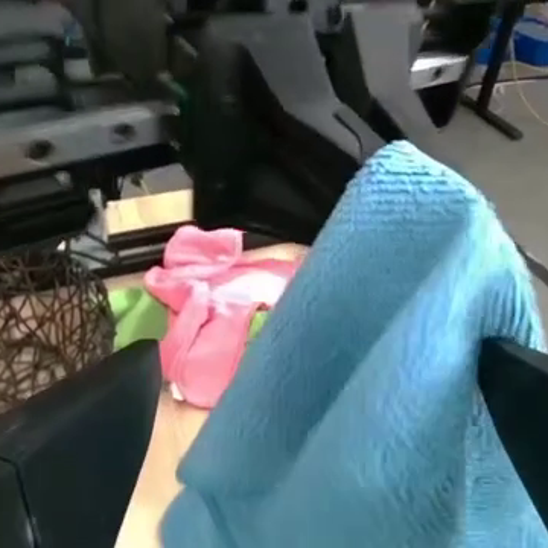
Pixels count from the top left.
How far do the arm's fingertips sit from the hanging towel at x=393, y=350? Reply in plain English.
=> The hanging towel at x=393, y=350 lies roughly 0.014 metres from the fingertips.
